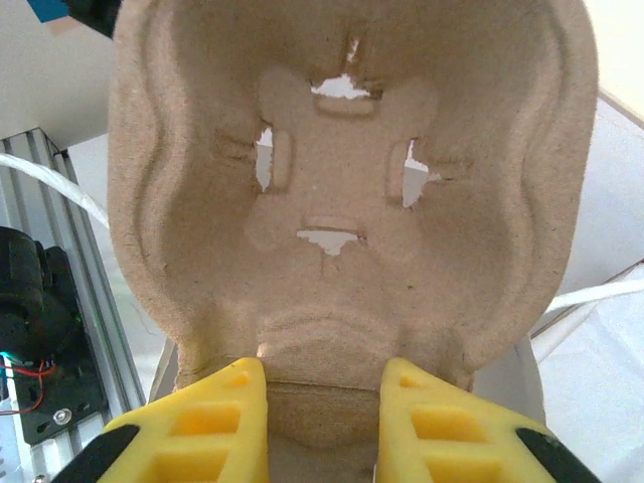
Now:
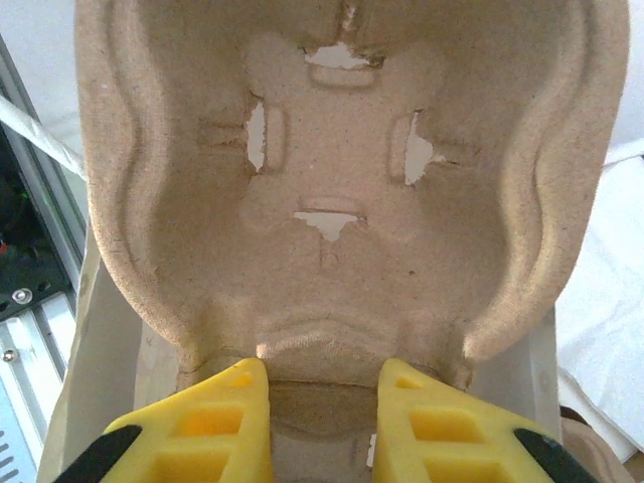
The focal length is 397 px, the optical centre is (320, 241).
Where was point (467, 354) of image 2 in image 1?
moved
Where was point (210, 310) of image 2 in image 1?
moved
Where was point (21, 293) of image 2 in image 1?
[62, 413]
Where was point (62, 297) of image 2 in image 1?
[98, 418]
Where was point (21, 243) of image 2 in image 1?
[69, 363]
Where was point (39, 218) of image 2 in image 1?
[88, 340]
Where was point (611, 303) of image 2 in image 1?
out of view
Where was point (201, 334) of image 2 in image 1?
moved
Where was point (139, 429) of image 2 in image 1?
on the gripper
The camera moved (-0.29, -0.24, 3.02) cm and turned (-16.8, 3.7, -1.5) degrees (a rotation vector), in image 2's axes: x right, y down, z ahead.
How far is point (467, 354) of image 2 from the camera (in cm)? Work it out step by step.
Same point in image 1: it moved, so can't triangulate
Depth: about 9.1 cm
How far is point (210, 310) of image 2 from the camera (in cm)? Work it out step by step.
Same point in image 1: it moved, so can't triangulate
Depth: about 9.7 cm
